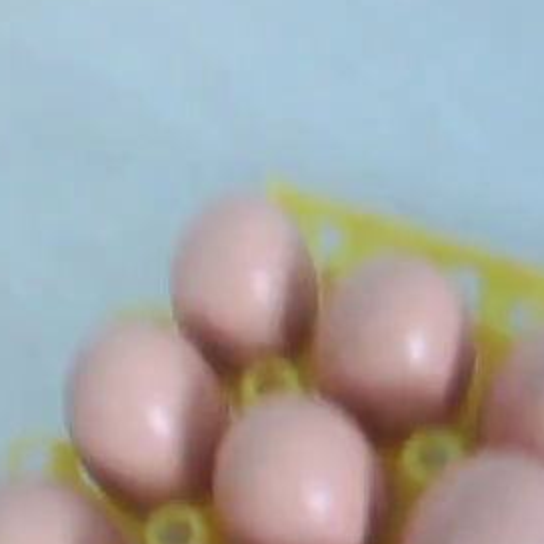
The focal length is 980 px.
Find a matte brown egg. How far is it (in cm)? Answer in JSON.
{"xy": [147, 417], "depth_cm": 24.8}
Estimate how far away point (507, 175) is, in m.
0.357
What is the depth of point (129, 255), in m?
0.370
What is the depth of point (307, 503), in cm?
22.7
